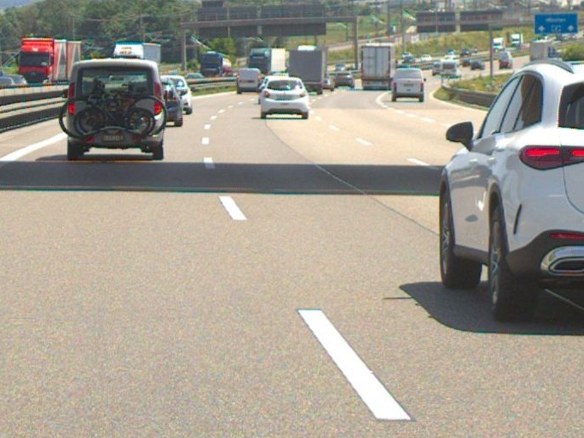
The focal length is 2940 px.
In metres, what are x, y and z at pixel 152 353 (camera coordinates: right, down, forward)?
(-0.76, 0.73, 16.00)

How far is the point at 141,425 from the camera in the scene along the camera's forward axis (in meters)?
12.7

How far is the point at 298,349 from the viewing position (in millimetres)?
16356

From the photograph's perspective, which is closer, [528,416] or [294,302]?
[528,416]

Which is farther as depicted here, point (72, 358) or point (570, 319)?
point (570, 319)

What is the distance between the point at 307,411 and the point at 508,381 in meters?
1.87

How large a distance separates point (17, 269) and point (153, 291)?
241 cm

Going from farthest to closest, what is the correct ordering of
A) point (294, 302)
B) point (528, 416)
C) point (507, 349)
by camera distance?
point (294, 302), point (507, 349), point (528, 416)

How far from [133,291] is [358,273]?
2801mm

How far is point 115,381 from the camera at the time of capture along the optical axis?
14.5 m

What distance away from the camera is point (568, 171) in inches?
657

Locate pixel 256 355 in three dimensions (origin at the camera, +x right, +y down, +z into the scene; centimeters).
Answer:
(-19, 73, 1600)

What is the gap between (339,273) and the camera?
22.7 m

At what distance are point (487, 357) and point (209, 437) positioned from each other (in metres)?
4.02

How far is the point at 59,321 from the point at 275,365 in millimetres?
2822

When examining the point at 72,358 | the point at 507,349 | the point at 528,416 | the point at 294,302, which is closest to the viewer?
the point at 528,416

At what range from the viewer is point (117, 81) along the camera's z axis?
50665mm

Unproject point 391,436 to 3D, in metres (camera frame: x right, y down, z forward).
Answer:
(0.42, 0.91, 12.42)

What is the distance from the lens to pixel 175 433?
12.6 metres

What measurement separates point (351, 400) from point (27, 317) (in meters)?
4.62

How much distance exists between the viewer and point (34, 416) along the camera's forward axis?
13.0m

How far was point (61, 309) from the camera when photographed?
61.0 ft
